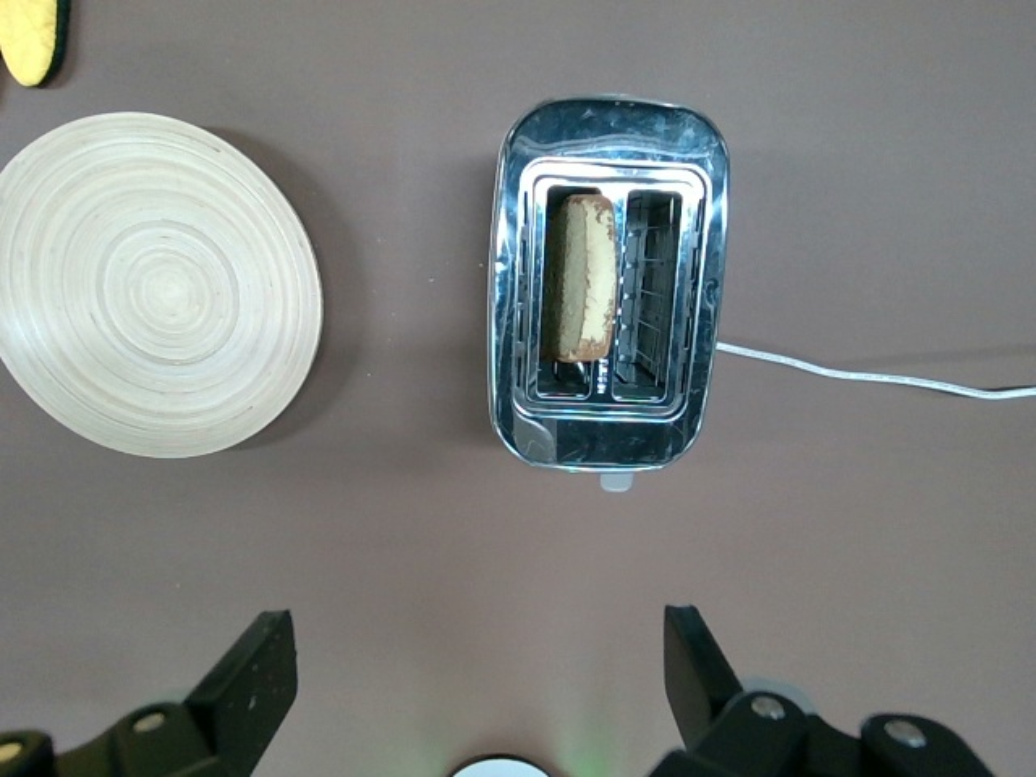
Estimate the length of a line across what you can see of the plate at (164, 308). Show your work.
Physical size: about 30.1 cm
Edge pixels: (161, 117), (161, 457)
Apparent size = 457 - 117 = 340 px
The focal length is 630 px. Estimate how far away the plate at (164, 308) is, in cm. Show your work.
Distance from the camera = focal length * physical size / apparent size = 630 * 30.1 / 340 = 55.8 cm
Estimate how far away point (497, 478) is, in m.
0.629
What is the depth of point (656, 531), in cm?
64.2
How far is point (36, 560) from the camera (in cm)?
64.4
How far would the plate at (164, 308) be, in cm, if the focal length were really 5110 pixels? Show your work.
Distance from the camera = focal length * physical size / apparent size = 5110 * 30.1 / 340 = 452.4 cm
